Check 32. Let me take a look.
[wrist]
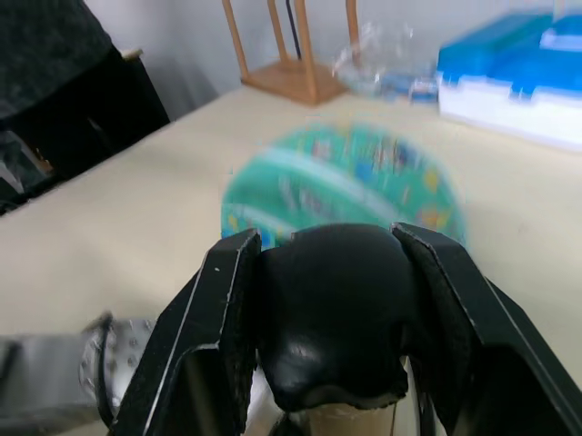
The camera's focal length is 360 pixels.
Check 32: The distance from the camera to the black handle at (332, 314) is 0.066 m.
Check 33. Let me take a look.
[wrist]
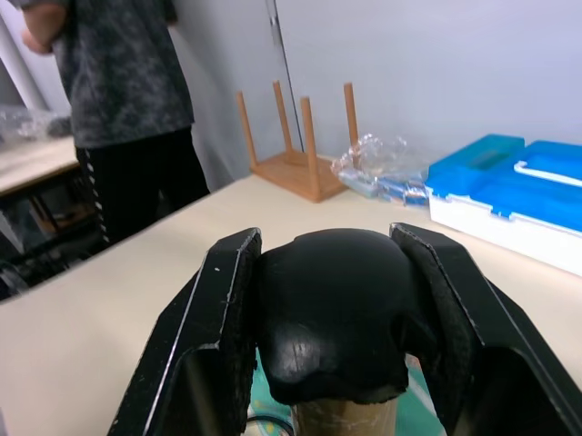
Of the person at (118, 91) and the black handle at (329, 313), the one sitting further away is the person.
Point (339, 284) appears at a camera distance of 0.072 m.
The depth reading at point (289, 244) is 0.089 m.
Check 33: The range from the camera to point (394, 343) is 0.065 m.
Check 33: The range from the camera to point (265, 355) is 0.069 m.
